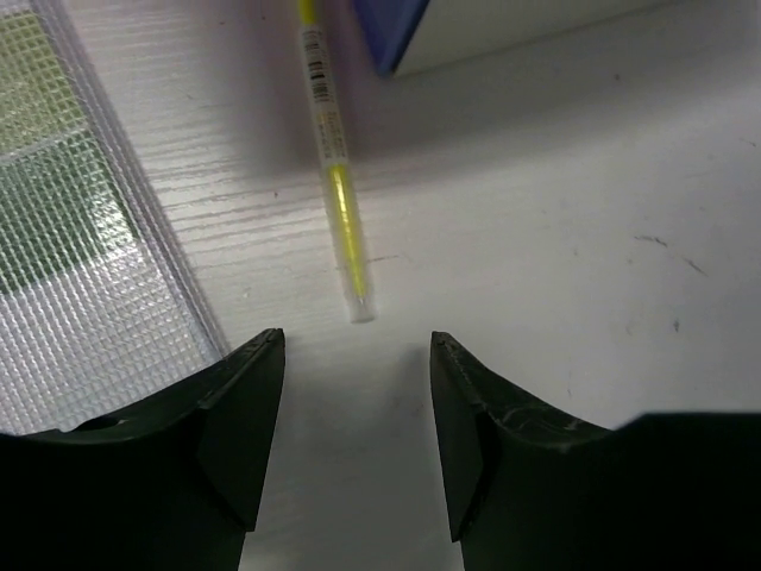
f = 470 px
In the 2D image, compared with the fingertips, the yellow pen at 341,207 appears higher.
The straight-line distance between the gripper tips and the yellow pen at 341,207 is 4.7 cm.
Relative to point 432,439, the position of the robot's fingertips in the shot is higher.
